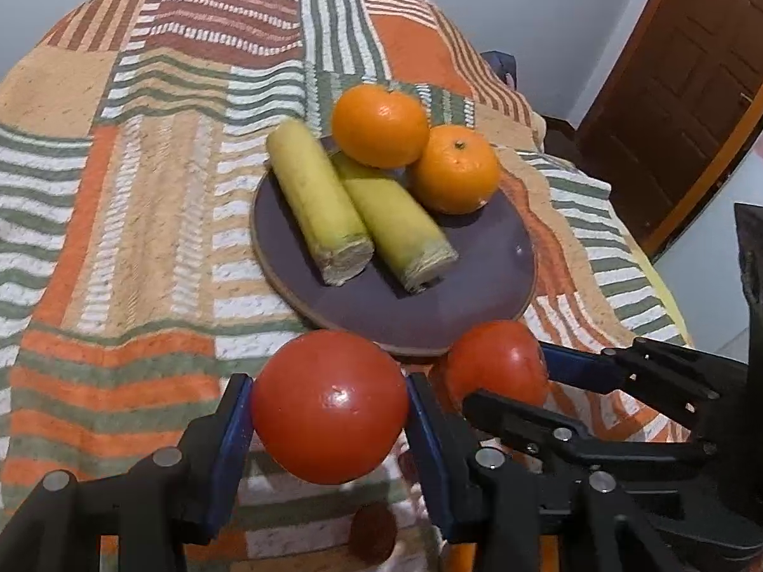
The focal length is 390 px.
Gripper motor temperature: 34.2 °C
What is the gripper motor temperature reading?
34.2 °C
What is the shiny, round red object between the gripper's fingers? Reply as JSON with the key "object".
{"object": "tomato"}
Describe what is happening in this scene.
A gripper is holding a round red tomato above a striped patchwork cloth. Behind it is a dark plate with two orange citrus fruits and two pale yellow-green cylindrical pieces on it. Another tomato is near the plate, and a brown door is in the background.
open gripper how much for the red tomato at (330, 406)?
4.3 cm
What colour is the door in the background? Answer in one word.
Brown
